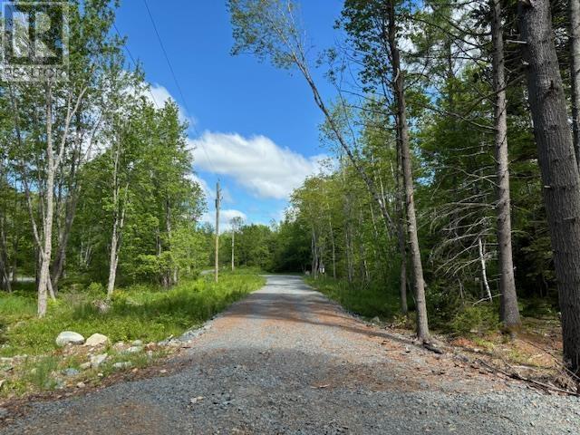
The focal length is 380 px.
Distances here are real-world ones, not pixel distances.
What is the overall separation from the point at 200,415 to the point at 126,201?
65.8 feet

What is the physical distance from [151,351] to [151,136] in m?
18.6

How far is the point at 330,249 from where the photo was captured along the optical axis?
43.8m

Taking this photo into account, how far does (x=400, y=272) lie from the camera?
533 inches

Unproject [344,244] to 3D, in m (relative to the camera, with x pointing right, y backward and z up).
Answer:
(4.87, -34.00, -2.38)

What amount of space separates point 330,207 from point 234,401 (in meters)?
29.3

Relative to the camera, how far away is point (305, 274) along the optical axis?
169 feet

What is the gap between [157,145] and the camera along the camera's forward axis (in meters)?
23.4

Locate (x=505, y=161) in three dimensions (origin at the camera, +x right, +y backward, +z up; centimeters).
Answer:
(501, -891, 130)

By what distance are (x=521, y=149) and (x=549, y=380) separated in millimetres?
8581

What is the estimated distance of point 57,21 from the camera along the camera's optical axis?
13.2 meters

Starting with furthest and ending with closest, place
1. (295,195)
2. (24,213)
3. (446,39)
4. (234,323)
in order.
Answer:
1. (295,195)
2. (24,213)
3. (446,39)
4. (234,323)

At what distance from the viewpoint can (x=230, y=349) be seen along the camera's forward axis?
702cm

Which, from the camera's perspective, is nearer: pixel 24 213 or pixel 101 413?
pixel 101 413

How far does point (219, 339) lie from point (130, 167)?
17243mm

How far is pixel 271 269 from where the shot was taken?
67.4m

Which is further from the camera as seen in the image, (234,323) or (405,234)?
(405,234)

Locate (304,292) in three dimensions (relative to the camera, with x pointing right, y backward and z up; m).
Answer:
(0.80, -21.92, -4.28)

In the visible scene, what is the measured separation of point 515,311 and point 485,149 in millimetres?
5510

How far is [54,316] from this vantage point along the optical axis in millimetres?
12039

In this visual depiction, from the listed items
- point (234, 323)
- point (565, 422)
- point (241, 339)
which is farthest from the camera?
point (234, 323)

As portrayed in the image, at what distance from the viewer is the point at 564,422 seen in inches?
138

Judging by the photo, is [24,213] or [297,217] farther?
[297,217]
